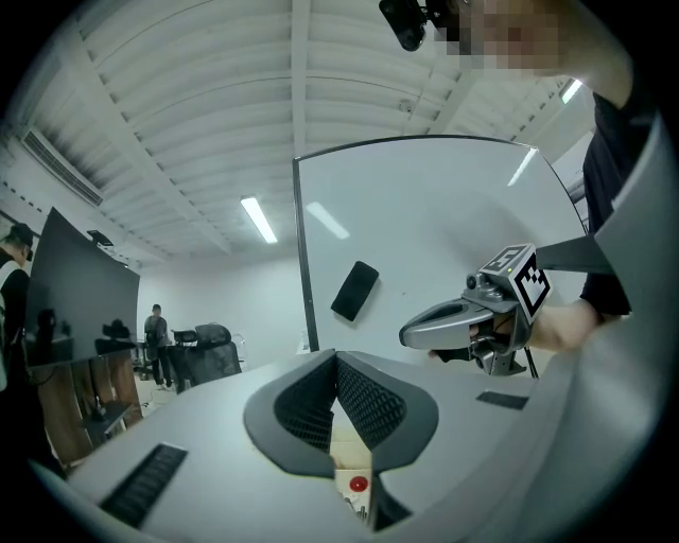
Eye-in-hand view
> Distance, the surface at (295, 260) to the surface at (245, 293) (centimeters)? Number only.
126.6
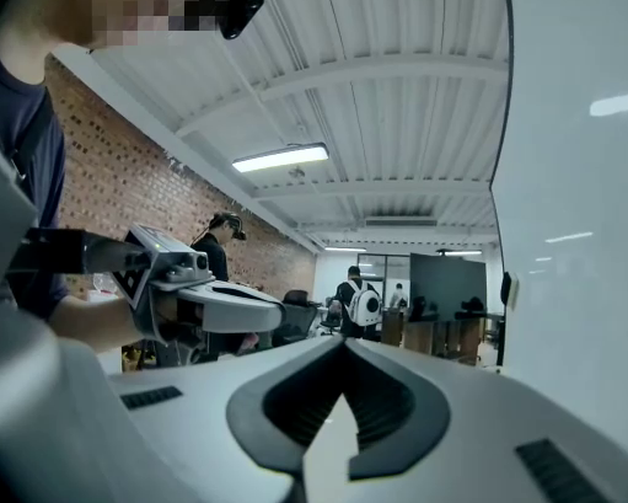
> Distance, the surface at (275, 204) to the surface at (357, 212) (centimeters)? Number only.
179.3
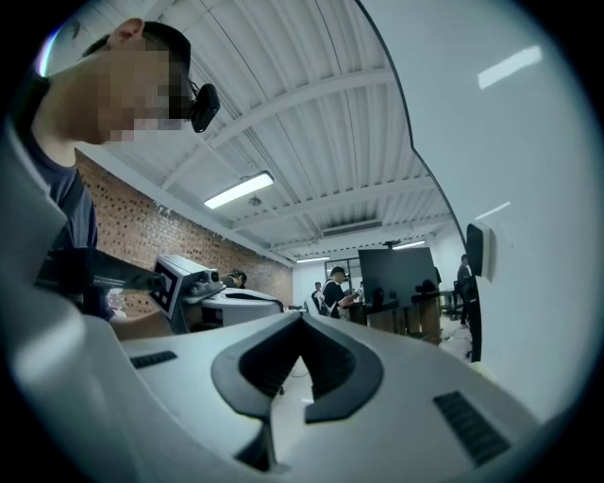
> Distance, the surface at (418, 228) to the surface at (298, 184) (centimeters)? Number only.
404.9
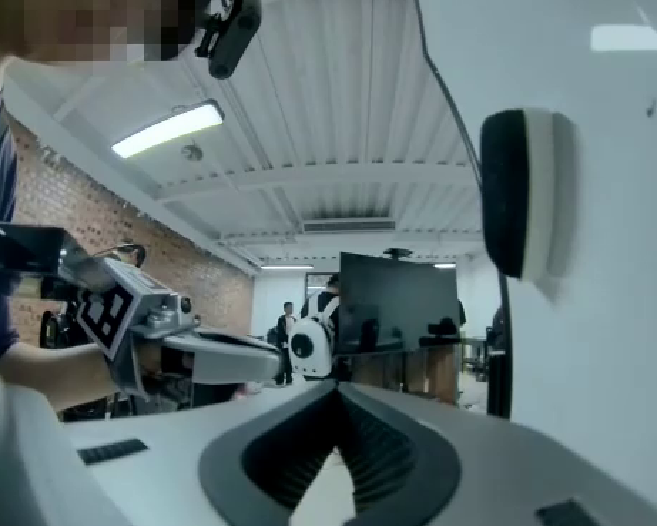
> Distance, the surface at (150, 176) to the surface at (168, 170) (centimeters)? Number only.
37.0
